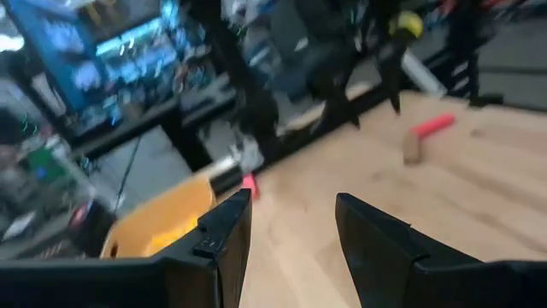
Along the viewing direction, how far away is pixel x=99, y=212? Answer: 2.265 m
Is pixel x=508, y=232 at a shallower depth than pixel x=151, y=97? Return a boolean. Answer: true
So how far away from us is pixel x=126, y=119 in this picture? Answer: 1.089 m
